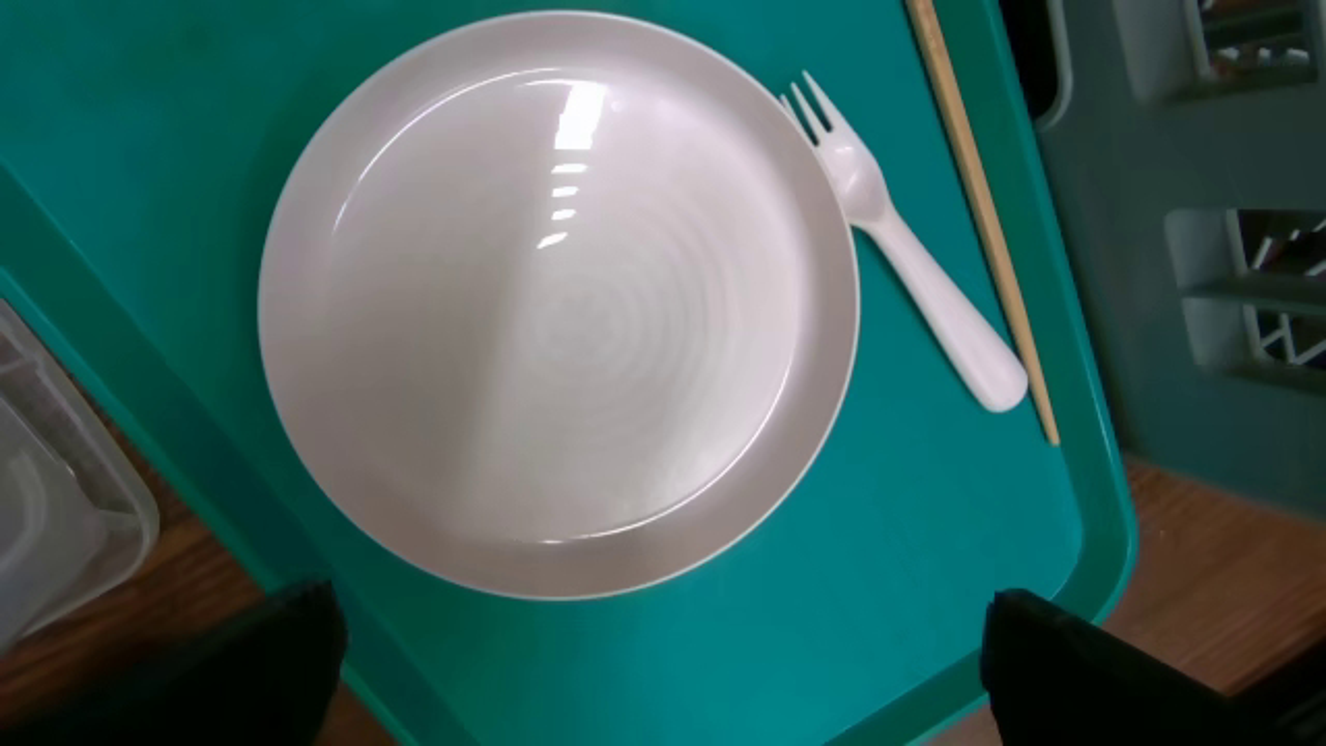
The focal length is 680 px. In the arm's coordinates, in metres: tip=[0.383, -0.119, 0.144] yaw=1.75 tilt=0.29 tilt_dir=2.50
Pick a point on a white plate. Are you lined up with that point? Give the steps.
White plate: pixel (560, 289)
Going straight down, the gripper lands at: (572, 368)
Error right in the picture ≈ -0.003 m
Error up in the picture ≈ 0.027 m
Picture right, in the arm's axes = (cos(yaw), sin(yaw)) = (cos(1.75), sin(1.75)) = (-0.178, 0.984)
Picture up, in the arm's axes = (-sin(yaw), cos(yaw)) = (-0.984, -0.178)
Move = error right × picture right + error up × picture up = -0.003 × (-0.178, 0.984) + 0.027 × (-0.984, -0.178) = (-0.026, -0.008) m
Goal = tip + move = (0.383, -0.119) + (-0.026, -0.008) = (0.357, -0.127) m
Length of the move = √((-0.026)² + (-0.008)²) = 0.027 m
Lined up (within 0.02 m)? 0.027 ≥ 0.02, so no
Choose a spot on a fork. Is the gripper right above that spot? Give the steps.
Fork: pixel (974, 345)
Going straight down, the gripper lands at: (572, 368)
Error right in the picture ≈ 0.153 m
Error up in the picture ≈ 0.004 m
Picture right, in the arm's axes = (cos(yaw), sin(yaw)) = (cos(1.75), sin(1.75)) = (-0.178, 0.984)
Picture up, in the arm's axes = (-sin(yaw), cos(yaw)) = (-0.984, -0.178)
Move = error right × picture right + error up × picture up = 0.153 × (-0.178, 0.984) + 0.004 × (-0.984, -0.178) = (-0.031, 0.150) m
Goal = tip + move = (0.383, -0.119) + (-0.031, 0.150) = (0.352, 0.031) m
Length of the move = √((-0.031)² + 0.150²) = 0.153 m
Lined up (within 0.02 m)? 0.153 ≥ 0.02, so no
